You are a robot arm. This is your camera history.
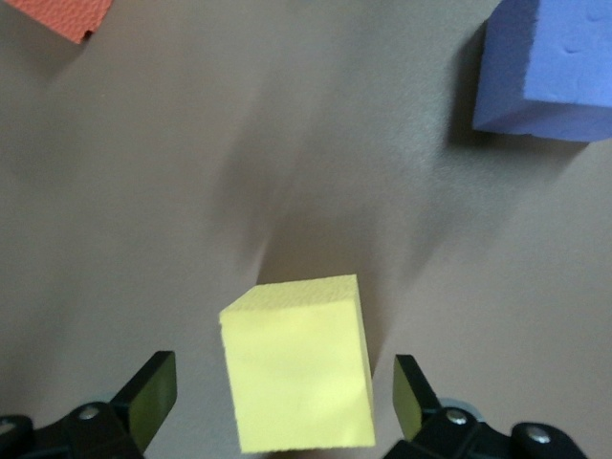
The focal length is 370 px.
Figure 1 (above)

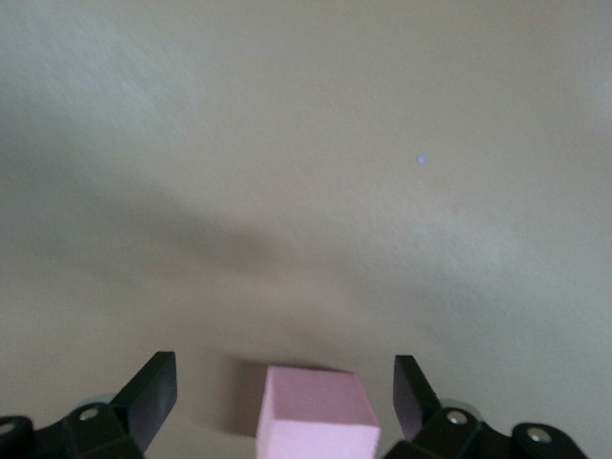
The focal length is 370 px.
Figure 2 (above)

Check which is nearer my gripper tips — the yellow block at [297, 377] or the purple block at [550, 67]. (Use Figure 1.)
the yellow block
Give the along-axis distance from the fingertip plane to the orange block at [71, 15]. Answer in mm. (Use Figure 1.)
approx. 53 mm
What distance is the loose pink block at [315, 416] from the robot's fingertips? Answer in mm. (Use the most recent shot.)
approx. 71 mm
